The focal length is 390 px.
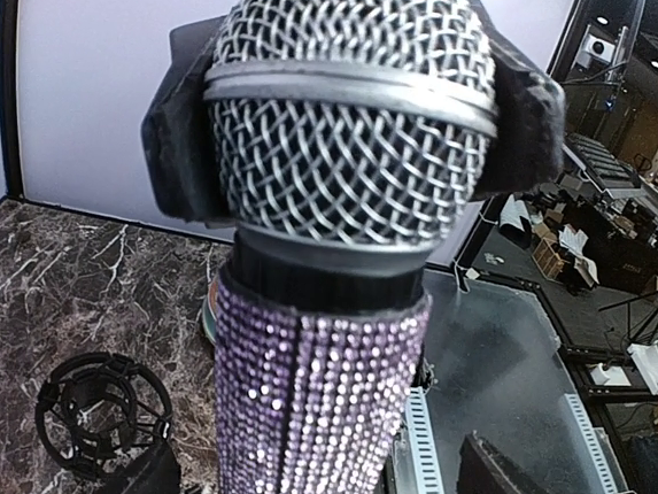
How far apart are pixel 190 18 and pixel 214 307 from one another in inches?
18.44

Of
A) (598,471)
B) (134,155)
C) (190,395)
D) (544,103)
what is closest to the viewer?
(544,103)

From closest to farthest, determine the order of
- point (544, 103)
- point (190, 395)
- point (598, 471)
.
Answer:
point (544, 103) < point (190, 395) < point (598, 471)

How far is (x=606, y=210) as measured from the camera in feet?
10.274

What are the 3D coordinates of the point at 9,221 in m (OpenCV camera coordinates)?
(-0.604, -0.054, 0.575)

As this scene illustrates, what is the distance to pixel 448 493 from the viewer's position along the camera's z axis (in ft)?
1.399

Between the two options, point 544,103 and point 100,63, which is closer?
point 544,103

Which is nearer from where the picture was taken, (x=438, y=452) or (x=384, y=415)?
(x=384, y=415)

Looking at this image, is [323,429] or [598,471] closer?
[323,429]

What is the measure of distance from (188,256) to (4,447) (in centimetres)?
43.6

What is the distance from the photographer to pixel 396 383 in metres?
0.065

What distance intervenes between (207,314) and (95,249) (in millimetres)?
258

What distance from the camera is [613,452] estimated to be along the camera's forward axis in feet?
1.769

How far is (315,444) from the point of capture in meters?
0.064

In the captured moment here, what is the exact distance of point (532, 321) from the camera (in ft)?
2.645

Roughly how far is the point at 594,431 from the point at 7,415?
3.062 feet

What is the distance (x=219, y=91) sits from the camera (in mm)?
52

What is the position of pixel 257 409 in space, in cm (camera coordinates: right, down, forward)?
(-1.2, 2.8, 6.3)

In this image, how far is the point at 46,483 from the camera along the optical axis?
29.0 cm

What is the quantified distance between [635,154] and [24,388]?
6210mm

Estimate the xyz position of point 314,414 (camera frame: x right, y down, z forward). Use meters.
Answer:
(-0.002, 0.027, 0.061)

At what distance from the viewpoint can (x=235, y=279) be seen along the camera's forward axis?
0.204 feet

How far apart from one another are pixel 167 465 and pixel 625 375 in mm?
1000
